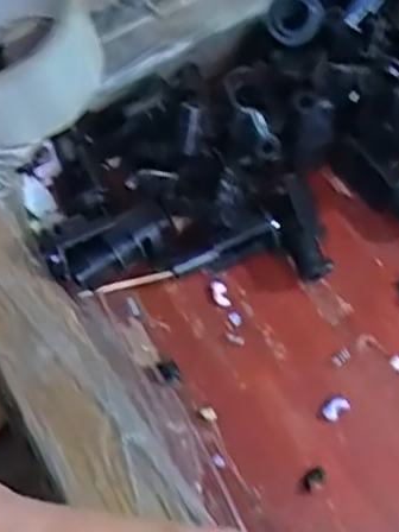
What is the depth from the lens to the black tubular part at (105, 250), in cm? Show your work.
Edge pixels: (51, 273), (163, 211)
Real size parallel to the image plane ≈ 6.1 cm
Size in the image = √((163 - 51)² + (273 - 211)²) = 128 px
Focal length ≈ 700 px
Depth = focal length · real size / size in the image = 700 · 6.1 / 128 = 33.4 cm
